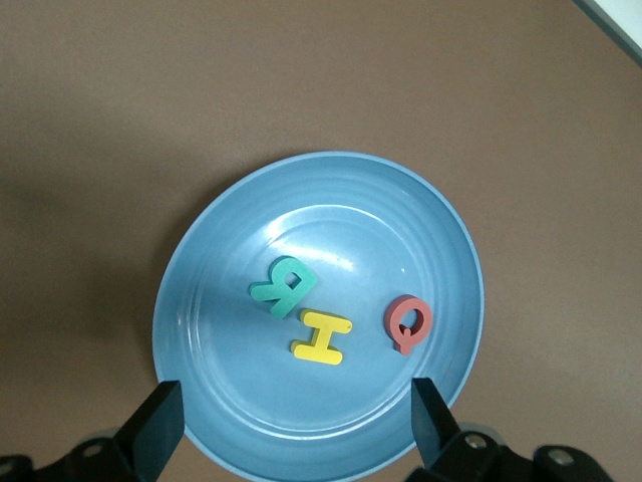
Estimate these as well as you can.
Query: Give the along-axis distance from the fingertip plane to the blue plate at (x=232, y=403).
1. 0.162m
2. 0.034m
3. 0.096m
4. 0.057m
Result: 4. 0.057m
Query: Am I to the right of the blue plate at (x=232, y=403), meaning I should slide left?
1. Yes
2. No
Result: 1. Yes
